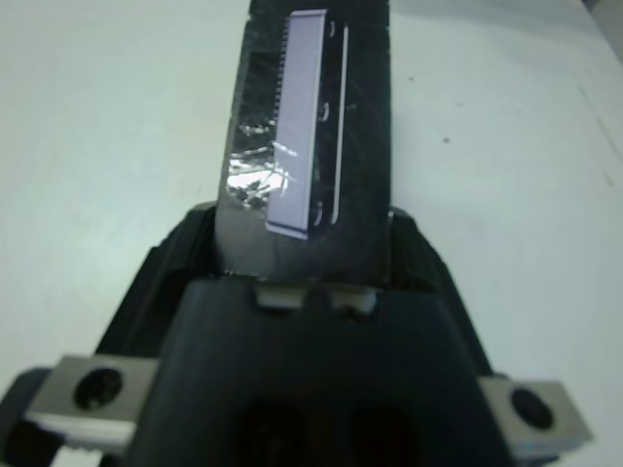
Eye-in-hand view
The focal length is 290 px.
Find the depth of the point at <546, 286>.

22.2 cm

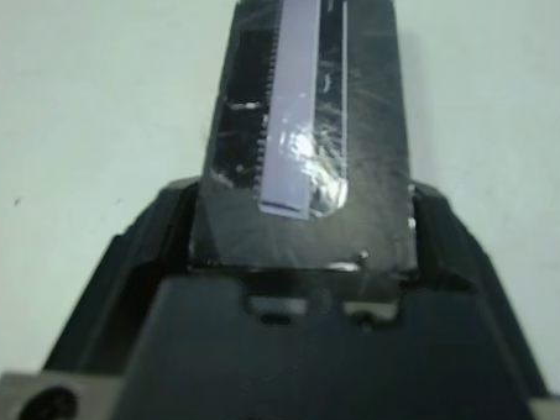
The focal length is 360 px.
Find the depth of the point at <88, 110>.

31.0 cm

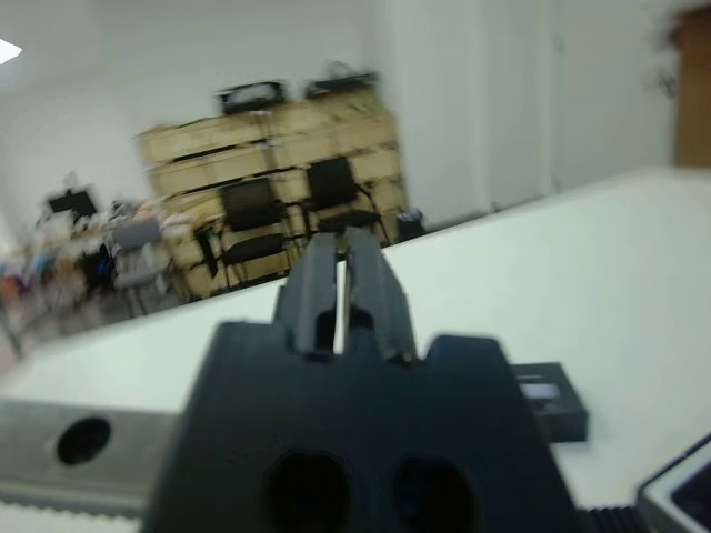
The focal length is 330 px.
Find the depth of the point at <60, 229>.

326.3 cm

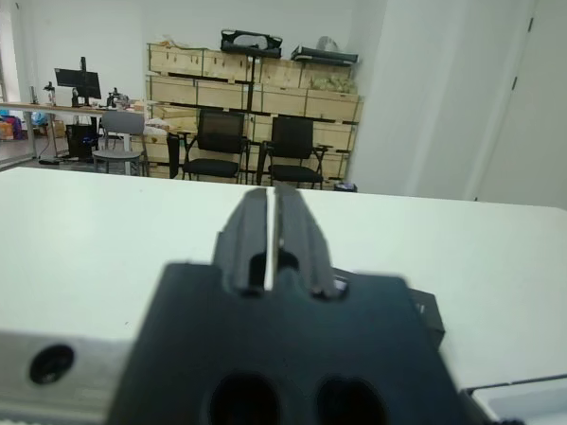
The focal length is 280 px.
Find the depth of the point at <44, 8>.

316.8 cm

